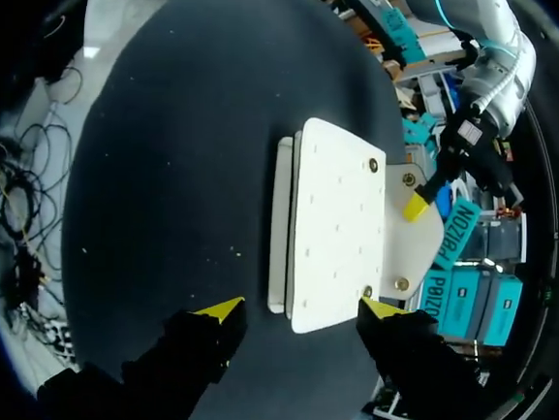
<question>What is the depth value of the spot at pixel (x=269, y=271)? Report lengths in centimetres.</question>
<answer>19.7cm</answer>
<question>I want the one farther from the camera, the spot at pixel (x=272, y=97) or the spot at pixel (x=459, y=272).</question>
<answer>the spot at pixel (x=459, y=272)</answer>
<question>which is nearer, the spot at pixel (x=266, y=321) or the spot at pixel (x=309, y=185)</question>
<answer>the spot at pixel (x=309, y=185)</answer>
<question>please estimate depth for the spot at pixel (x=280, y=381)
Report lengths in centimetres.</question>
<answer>20.9cm</answer>
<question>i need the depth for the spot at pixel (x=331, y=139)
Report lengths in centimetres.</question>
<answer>18.7cm</answer>
